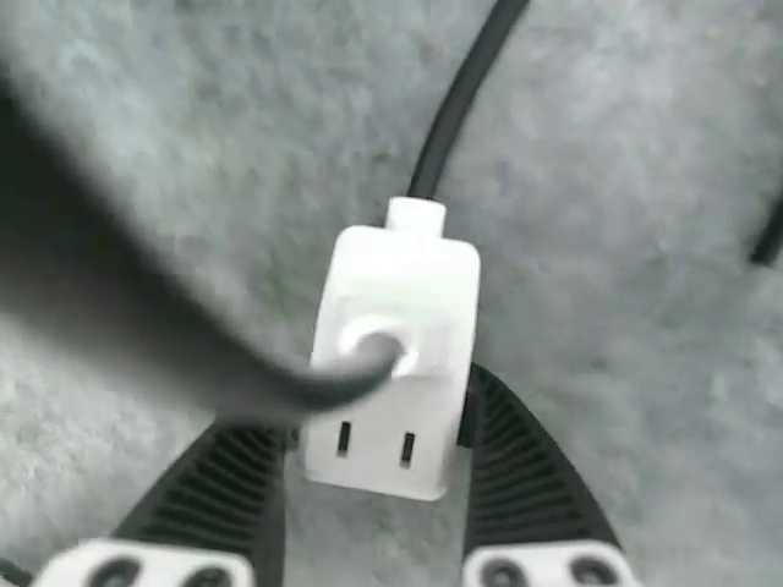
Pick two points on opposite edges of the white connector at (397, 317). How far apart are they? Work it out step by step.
Real size ≈ 5.9 cm
Edge pixels: (368, 490), (418, 199)
Size in pixels = √((418 - 368)² + (490 - 199)²) = 295 px
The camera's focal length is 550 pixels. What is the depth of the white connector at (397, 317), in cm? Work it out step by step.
Depth = focal length · real size / size in pixels = 550 · 5.9 / 295 = 11.0 cm
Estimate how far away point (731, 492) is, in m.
0.134
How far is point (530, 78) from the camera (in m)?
0.123
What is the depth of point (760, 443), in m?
0.129
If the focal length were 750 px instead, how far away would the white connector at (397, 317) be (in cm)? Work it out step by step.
Depth = focal length · real size / size in pixels = 750 · 5.9 / 295 = 15.0 cm
